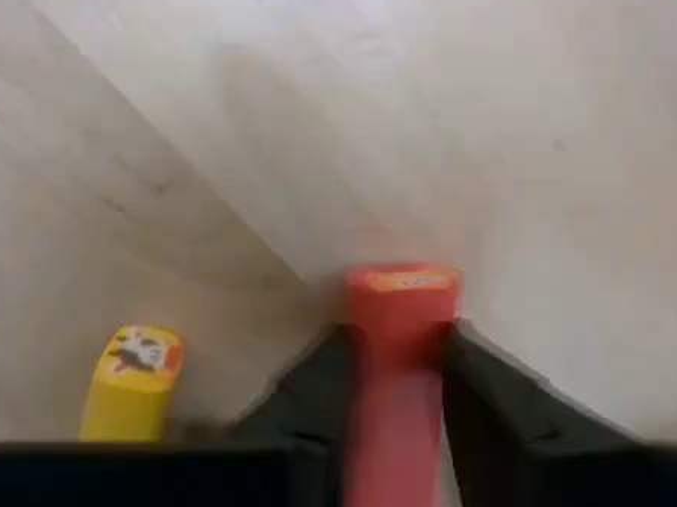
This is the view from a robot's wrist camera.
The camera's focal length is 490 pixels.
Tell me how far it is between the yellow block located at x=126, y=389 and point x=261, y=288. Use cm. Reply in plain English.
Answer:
3.5 cm
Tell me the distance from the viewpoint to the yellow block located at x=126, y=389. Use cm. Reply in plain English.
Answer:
Around 9.4 cm.
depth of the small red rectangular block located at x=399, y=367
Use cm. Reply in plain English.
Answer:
10.7 cm or so.
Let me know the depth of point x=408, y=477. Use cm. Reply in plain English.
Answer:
Close to 11.6 cm.
